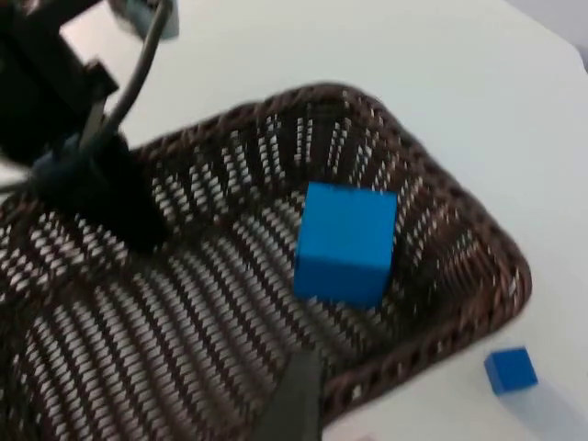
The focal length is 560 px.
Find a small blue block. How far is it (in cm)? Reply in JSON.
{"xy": [510, 370], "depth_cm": 43.4}
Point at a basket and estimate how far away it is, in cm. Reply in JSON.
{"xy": [211, 303], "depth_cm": 43.5}
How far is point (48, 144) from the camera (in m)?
0.286
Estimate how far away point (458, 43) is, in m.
0.643
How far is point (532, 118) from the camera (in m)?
0.587
